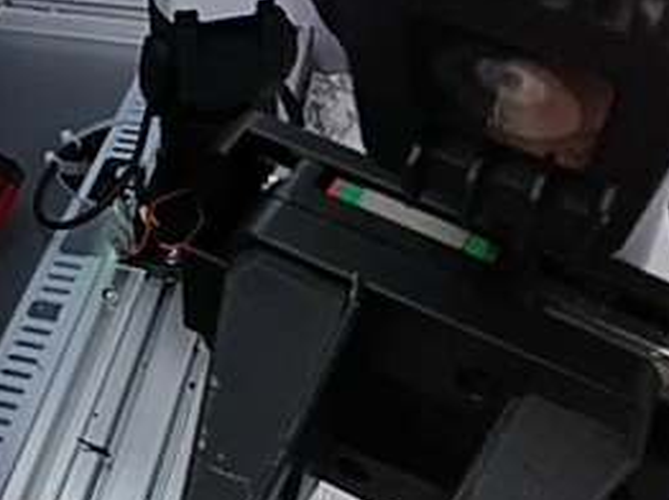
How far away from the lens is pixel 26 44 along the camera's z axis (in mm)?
704

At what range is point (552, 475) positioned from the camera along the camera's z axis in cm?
11.6

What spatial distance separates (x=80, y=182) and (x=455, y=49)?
53.9cm

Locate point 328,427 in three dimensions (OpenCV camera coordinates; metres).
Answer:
(-0.001, 0.029, 0.145)

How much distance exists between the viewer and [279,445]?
0.383 feet

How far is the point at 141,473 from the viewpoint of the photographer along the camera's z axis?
431mm

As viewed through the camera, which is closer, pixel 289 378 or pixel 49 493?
pixel 289 378

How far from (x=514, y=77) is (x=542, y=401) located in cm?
5.6

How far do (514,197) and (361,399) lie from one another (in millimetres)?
68

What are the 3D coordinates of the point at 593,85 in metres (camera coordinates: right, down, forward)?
(0.022, -0.014, 0.073)

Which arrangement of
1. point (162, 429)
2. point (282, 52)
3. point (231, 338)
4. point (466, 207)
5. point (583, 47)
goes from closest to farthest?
1. point (583, 47)
2. point (466, 207)
3. point (231, 338)
4. point (162, 429)
5. point (282, 52)

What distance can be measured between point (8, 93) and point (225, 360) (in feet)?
1.946

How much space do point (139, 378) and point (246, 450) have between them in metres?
0.371

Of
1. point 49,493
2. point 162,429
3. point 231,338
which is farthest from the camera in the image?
point 162,429

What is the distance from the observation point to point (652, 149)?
78 mm

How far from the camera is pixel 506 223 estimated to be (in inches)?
4.00

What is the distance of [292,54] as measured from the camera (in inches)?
19.50

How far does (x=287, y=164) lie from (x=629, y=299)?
6.1 cm

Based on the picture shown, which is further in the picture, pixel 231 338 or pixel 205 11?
pixel 205 11

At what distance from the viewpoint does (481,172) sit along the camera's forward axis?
0.097m

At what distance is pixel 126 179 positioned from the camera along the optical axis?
556mm

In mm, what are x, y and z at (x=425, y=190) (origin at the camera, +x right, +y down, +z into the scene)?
(11, -7, 107)

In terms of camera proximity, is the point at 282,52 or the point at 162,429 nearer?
the point at 162,429
